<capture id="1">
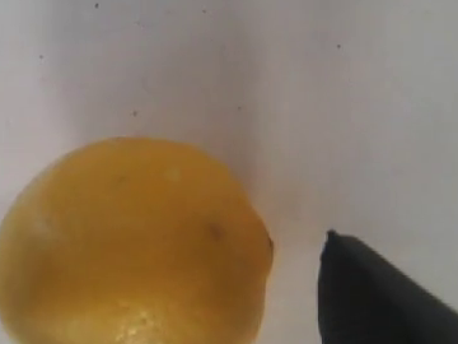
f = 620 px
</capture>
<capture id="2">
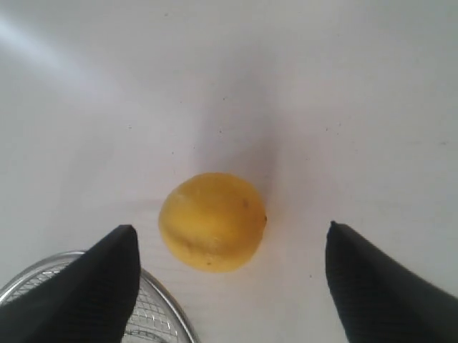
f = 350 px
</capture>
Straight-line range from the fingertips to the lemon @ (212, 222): two inches.
